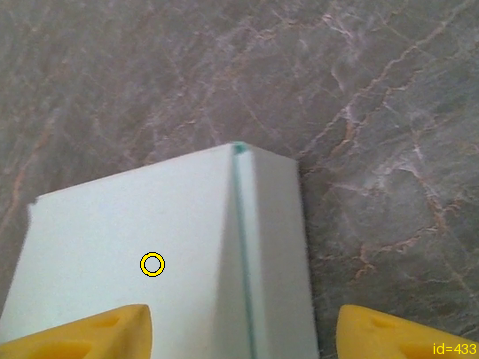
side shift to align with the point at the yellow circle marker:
Left by 3 cm
